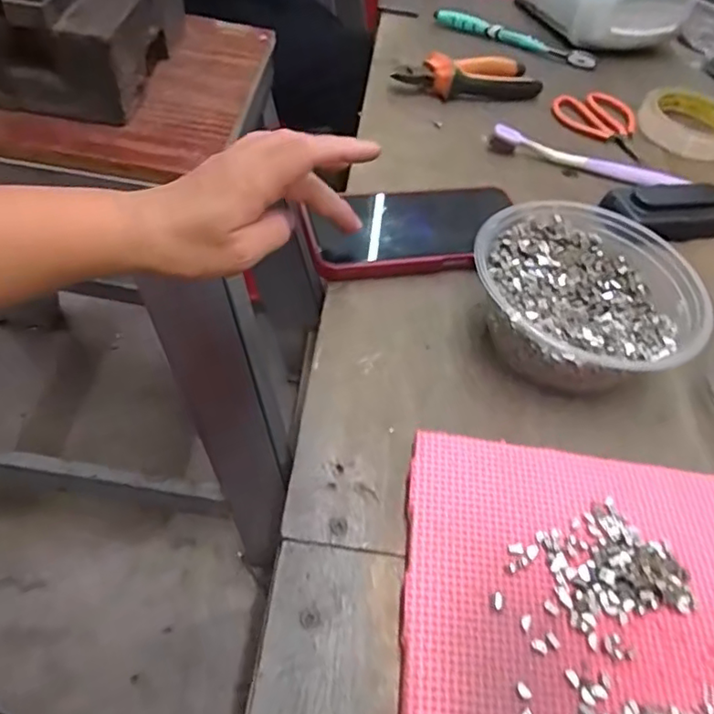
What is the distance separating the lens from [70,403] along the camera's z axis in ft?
3.996

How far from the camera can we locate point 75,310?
1.213 m

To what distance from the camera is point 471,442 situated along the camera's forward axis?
1.069ft

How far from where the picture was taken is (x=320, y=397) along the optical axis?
0.351 metres

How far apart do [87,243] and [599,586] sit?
0.315 m

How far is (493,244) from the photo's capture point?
0.377 metres

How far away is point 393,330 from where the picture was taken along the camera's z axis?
1.282 feet

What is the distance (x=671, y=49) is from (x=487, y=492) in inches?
26.12

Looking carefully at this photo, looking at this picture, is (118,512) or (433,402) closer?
(433,402)

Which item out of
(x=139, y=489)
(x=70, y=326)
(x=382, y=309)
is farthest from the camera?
(x=70, y=326)

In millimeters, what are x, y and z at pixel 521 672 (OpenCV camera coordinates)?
(69, 133, 253)

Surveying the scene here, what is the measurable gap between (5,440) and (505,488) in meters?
0.962

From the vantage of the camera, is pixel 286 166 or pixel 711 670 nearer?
pixel 711 670

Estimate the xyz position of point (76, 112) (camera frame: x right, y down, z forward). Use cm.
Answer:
(-25.4, -22.1, 54.5)

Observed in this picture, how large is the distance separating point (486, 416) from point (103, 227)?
0.243 metres

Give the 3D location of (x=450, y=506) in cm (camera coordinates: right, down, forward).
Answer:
(4.6, 7.4, 29.9)

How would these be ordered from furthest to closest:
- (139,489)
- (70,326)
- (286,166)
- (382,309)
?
(70,326) > (139,489) > (382,309) > (286,166)

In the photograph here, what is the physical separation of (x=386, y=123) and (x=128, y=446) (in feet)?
2.829

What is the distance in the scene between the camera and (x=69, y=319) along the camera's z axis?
1216 millimetres

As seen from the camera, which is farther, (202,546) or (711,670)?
(202,546)

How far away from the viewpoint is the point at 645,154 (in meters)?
0.593

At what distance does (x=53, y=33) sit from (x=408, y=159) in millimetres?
306

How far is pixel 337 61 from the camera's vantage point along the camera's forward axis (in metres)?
0.932
